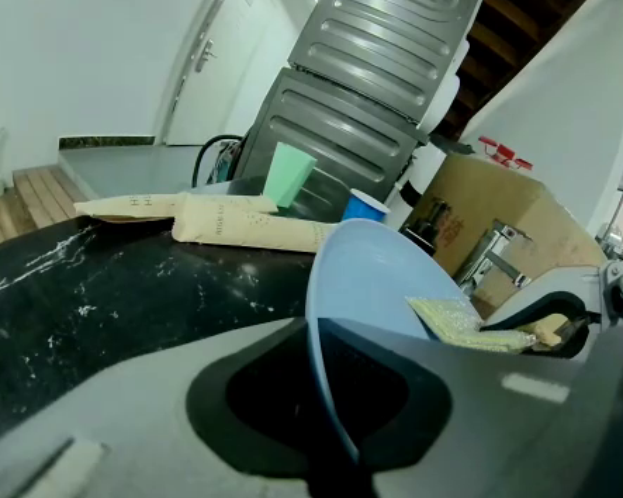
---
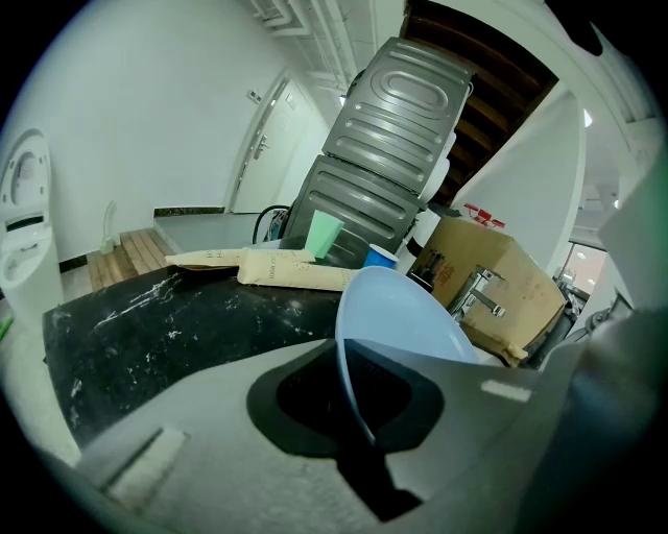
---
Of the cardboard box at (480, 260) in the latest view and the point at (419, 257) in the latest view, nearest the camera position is the cardboard box at (480, 260) in the latest view.
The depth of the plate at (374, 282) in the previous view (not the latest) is 18.5 centimeters.
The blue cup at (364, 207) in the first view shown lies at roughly 31.3 centimeters from the camera.
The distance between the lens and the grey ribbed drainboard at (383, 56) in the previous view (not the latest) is 45.2 centimeters.
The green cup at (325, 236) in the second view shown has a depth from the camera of 32.1 centimeters.
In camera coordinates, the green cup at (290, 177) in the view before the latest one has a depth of 30.6 centimeters.
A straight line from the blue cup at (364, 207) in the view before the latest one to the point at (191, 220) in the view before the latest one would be 23.8 centimeters long.
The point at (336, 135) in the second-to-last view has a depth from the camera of 58.6 centimeters.
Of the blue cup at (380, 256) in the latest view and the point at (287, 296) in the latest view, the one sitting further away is the blue cup at (380, 256) in the latest view.
